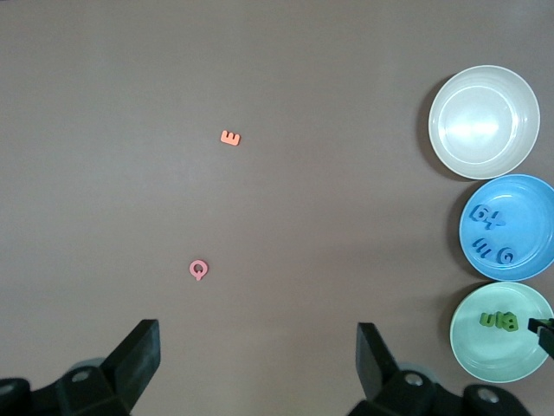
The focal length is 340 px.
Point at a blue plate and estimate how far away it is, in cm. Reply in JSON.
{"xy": [506, 221], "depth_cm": 62.5}
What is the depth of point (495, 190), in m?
0.61
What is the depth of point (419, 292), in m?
0.64
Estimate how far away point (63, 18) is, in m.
0.60
